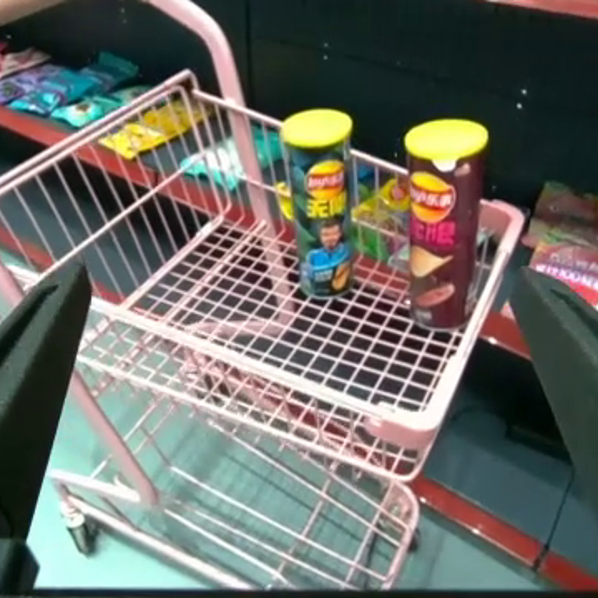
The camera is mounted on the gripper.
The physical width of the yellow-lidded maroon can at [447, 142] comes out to 6.1cm.
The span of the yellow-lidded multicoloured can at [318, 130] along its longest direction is 20.7cm.
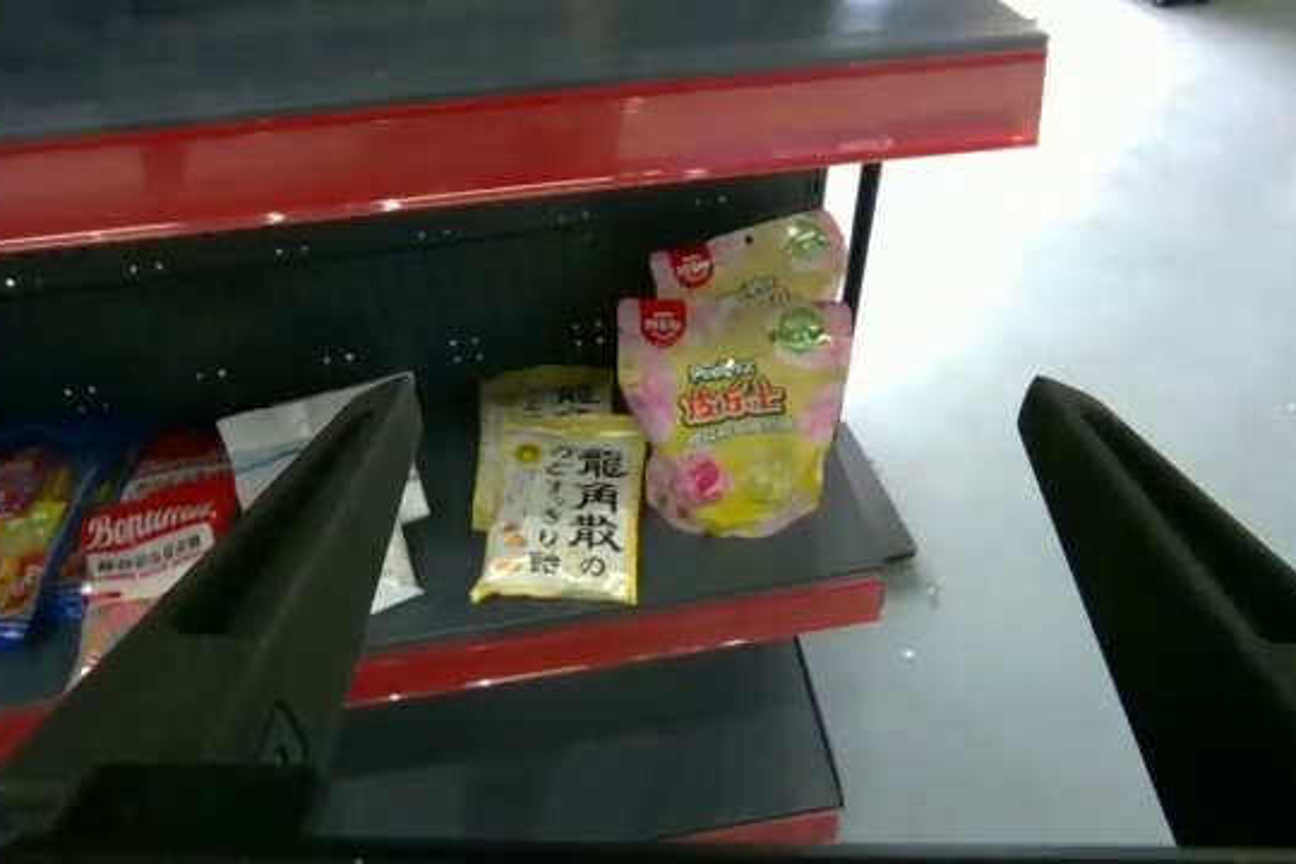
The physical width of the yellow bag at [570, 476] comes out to 11.8cm.
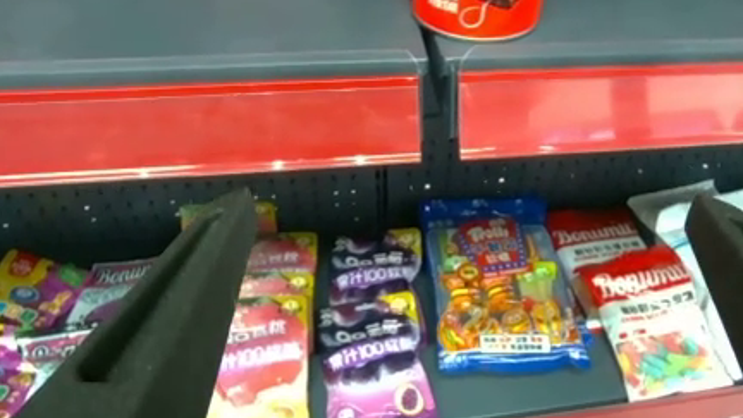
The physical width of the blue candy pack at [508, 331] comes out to 15.5cm.
